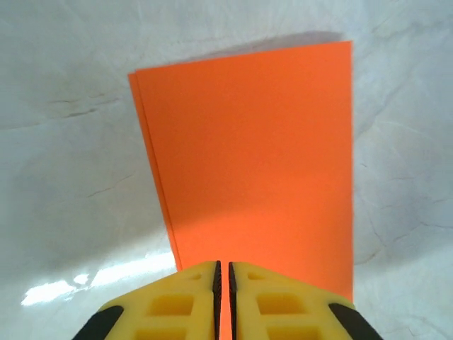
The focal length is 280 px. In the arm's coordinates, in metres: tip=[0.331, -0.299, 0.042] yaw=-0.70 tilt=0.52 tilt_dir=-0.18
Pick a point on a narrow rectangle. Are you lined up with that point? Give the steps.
Narrow rectangle: at (255, 156)
Spot straight below the gripper: (196, 243)
Error right in the image ≈ 0.027 m
Error up in the image ≈ 0.035 m
Image right, in the arm's axes = (cos(yaw), sin(yaw)) = (cos(-0.70), sin(-0.70)) = (0.765, -0.644)
Image up, in the arm's axes = (-sin(yaw), cos(yaw)) = (0.644, 0.765)
Move = error right * image right + error up * image up = 0.027 * (0.765, -0.644) + 0.035 * (0.644, 0.765) = (0.043, 0.009) m
New position = tip + move = (0.331, -0.299) + (0.043, 0.009) = (0.374, -0.290) m
Length of the move = sqrt(0.043^2 + 0.009^2) = 0.044 m
Lined up (within 0.02 m)? 0.044 >= 0.02, so no
